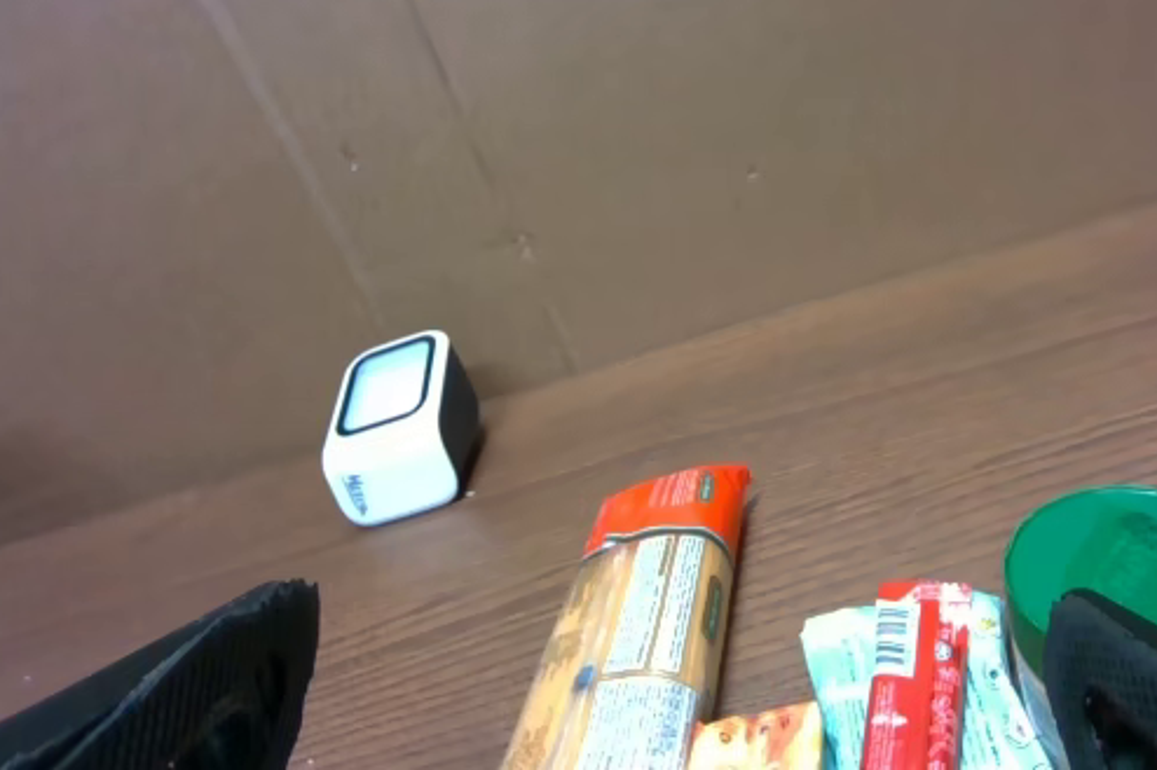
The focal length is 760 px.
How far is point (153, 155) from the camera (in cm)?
59.4
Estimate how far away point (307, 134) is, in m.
0.581
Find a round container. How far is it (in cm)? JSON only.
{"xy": [1137, 544], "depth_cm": 20.4}
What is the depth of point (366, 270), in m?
0.629
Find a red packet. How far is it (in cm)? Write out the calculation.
Location: (912, 656)
Edges: (874, 673), (932, 677)
Apparent size = sqrt((932 - 874)**2 + (677 - 673)**2) = 58 px
Actual size ~ 1.9 cm
Depth = focal length * actual size / apparent size = 760 * 1.9 / 58 = 24.9 cm
